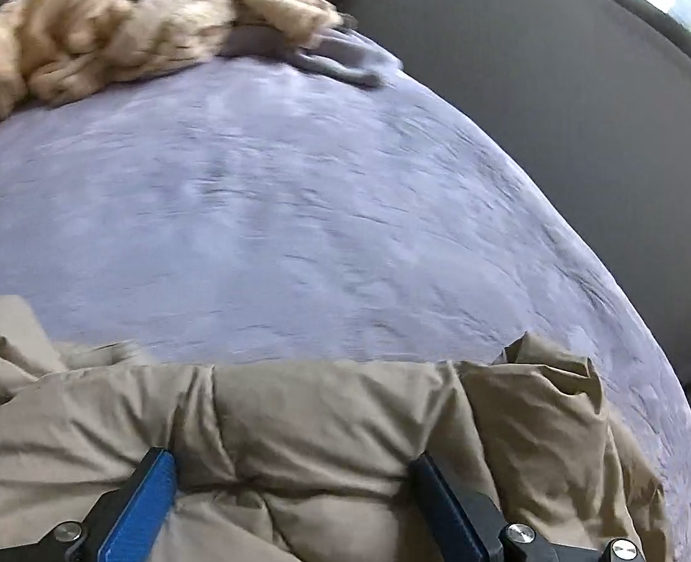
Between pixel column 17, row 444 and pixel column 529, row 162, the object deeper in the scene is pixel column 529, row 162.
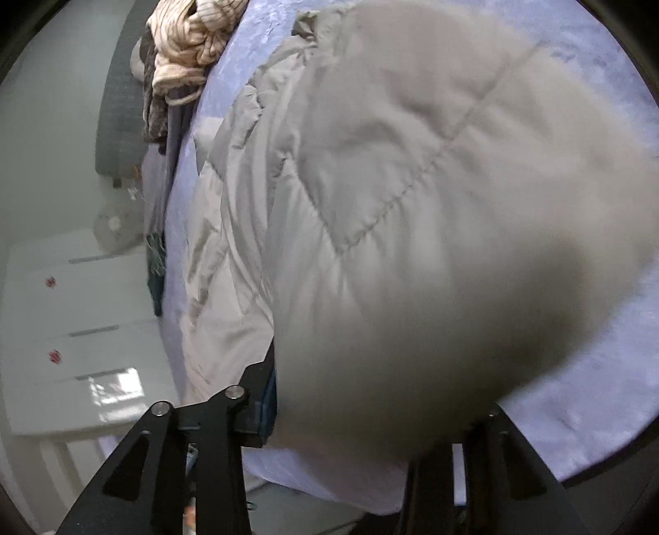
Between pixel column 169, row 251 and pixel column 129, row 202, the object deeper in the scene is pixel column 129, row 202.
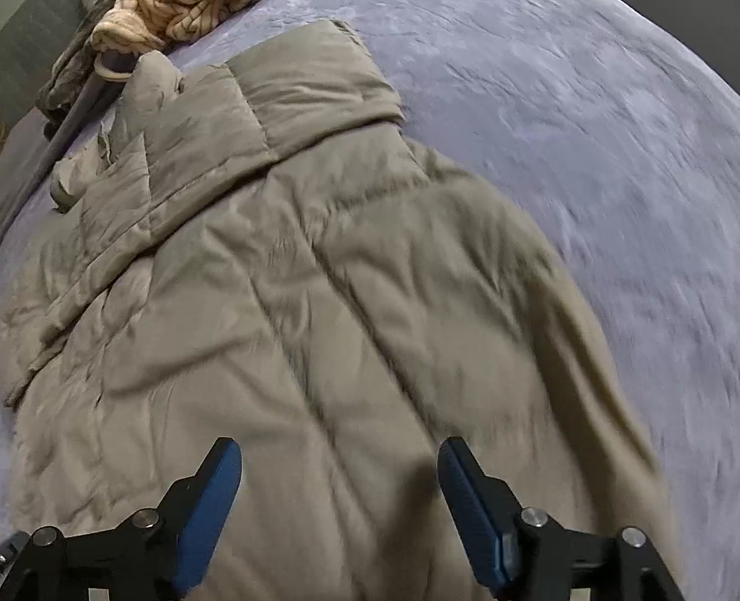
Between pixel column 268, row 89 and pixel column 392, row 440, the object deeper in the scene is pixel column 268, row 89.
